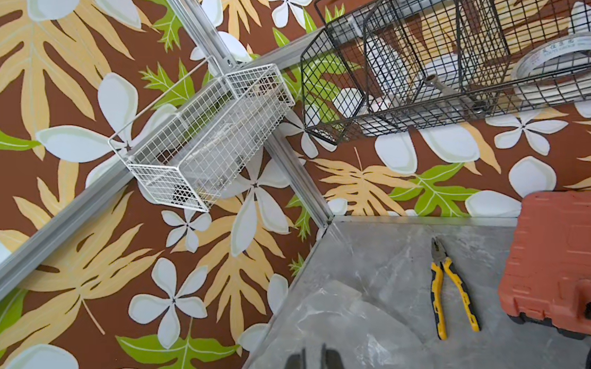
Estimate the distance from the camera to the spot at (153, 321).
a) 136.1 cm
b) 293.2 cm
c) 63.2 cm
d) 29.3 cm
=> c)
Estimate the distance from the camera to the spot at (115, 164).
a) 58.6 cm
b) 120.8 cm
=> a)
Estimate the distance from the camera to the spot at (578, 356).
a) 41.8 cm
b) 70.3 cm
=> a)
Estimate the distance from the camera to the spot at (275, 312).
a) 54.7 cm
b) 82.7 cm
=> b)
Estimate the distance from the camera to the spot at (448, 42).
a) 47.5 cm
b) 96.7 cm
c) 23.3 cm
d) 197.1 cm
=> a)
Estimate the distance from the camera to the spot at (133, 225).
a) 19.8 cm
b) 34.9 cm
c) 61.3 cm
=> c)
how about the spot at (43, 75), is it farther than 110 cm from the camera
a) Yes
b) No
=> b)
